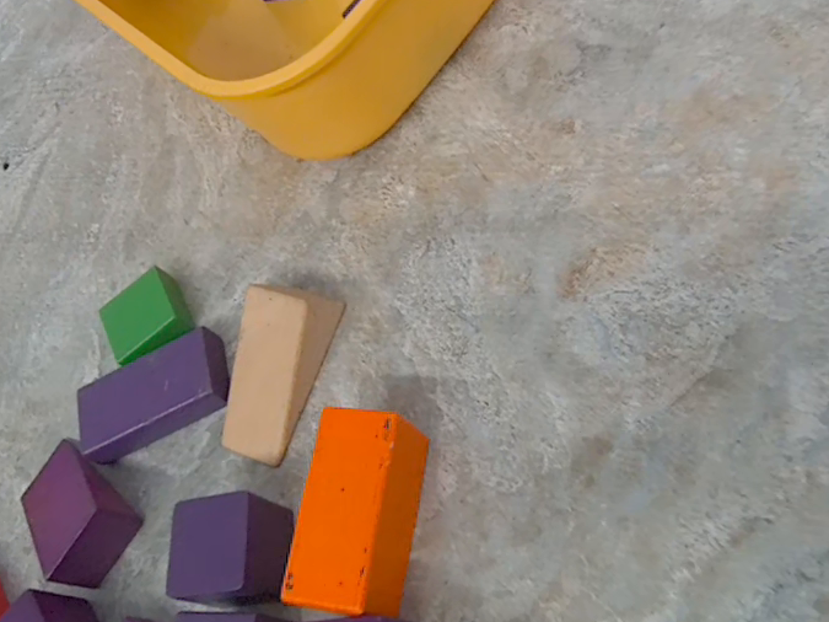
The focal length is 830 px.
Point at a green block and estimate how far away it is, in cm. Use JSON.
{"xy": [141, 318], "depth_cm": 36.0}
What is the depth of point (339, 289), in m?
0.35
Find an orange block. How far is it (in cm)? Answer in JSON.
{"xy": [355, 529], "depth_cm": 27.6}
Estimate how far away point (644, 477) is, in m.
0.28
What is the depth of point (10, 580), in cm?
35.2
